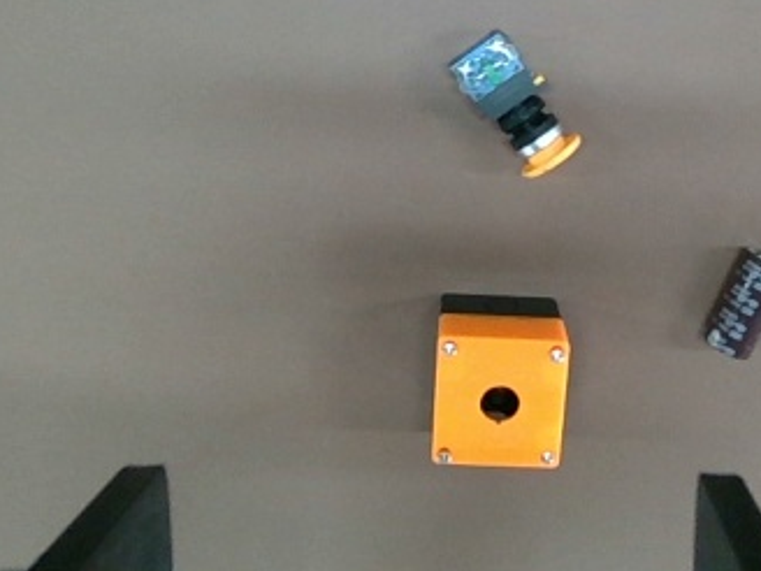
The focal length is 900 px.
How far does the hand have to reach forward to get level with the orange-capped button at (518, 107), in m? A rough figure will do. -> 0.34 m
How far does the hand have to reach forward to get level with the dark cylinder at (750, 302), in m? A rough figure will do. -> 0.36 m
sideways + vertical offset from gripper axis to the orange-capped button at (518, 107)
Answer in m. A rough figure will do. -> right: 0.02 m, up: 0.05 m
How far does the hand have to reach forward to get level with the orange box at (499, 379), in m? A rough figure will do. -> 0.32 m
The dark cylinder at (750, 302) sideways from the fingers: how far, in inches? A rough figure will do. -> right: 6 in
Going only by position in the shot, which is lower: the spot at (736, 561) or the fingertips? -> the spot at (736, 561)
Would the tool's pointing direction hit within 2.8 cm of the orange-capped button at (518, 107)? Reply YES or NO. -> NO
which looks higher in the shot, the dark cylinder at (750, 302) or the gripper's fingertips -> the dark cylinder at (750, 302)
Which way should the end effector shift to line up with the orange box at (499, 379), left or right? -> right
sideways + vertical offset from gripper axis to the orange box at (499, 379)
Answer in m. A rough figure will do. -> right: 0.01 m, down: 0.09 m
